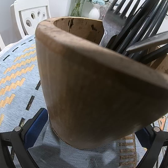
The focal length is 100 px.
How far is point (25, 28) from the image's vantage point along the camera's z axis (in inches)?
12.94

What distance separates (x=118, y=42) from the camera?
68 millimetres

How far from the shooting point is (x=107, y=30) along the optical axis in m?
0.07

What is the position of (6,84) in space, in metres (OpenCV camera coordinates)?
(-0.145, 0.001, 0.135)

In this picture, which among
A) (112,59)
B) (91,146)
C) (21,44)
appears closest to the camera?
(112,59)

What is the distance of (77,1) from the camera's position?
0.56 m

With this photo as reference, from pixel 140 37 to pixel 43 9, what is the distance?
641 mm

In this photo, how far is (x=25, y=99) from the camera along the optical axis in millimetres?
132

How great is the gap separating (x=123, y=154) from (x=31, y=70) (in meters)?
0.22

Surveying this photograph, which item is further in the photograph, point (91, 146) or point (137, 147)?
point (137, 147)

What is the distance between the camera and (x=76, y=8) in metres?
0.61

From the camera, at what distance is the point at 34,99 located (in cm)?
13.7

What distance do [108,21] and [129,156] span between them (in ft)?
0.55

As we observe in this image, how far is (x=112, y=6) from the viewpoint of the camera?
2.56 inches

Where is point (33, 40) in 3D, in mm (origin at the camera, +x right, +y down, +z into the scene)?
(-162, -137, 254)

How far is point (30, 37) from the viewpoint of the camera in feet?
0.88

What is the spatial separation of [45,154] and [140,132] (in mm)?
106

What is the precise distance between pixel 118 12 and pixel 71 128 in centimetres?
10.5

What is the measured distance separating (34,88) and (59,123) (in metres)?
0.11

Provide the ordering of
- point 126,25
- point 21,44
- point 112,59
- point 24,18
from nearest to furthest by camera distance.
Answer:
point 112,59 → point 126,25 → point 21,44 → point 24,18

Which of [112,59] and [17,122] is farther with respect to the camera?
[17,122]

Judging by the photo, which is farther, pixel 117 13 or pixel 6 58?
pixel 6 58

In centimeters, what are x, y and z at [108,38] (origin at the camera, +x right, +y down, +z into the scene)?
(2.0, -3.8, 7.1)
